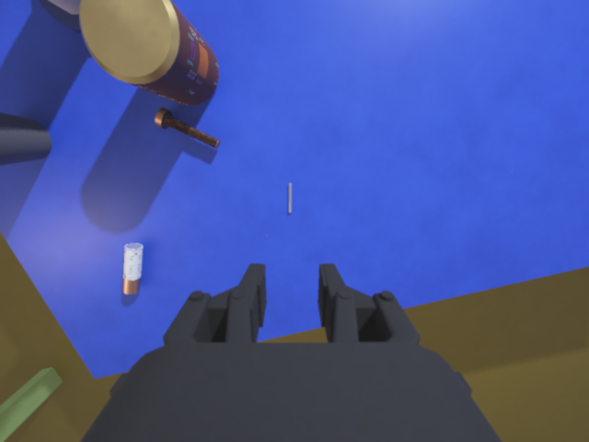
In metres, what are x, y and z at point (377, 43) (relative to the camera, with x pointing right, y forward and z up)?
(0.094, 0.279, 0.200)

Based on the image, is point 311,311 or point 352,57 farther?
point 311,311

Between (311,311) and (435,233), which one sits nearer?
(435,233)

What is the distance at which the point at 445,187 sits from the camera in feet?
1.06

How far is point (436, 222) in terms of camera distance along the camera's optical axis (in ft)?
1.11

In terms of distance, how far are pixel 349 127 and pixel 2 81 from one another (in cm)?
41.3

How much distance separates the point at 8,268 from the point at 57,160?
1.52m

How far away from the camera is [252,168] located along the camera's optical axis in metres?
0.32

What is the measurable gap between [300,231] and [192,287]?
182 millimetres

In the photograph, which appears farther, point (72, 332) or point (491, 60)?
point (72, 332)

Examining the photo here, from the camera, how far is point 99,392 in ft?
4.89

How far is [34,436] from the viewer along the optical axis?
62.92 inches

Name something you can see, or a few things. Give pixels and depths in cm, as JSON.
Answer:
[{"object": "battery", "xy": [132, 268], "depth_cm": 33.7}, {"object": "can", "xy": [150, 48], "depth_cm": 18.5}, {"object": "bolt", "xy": [168, 120], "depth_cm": 28.7}]

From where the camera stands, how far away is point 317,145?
310mm

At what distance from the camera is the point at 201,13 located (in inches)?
10.69

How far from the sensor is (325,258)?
1.157ft

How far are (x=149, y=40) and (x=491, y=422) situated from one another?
7.768 ft

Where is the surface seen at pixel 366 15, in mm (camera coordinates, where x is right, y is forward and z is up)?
(79, 271, 225)
